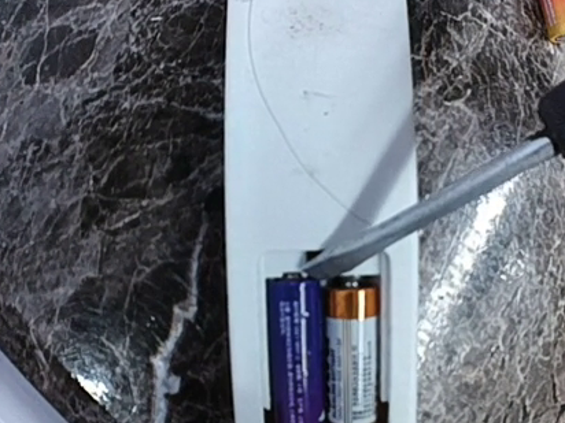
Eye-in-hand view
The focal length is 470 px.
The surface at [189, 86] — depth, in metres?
Approx. 0.103 metres.

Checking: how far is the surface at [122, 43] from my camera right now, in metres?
Approx. 0.102 metres.

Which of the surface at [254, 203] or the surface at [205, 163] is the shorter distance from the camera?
The surface at [254, 203].

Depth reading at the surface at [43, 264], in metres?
Approx. 0.097 metres.

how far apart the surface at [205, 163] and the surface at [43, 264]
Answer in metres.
Approx. 0.044 metres.

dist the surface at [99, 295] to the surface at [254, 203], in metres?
Approx. 0.044 metres.

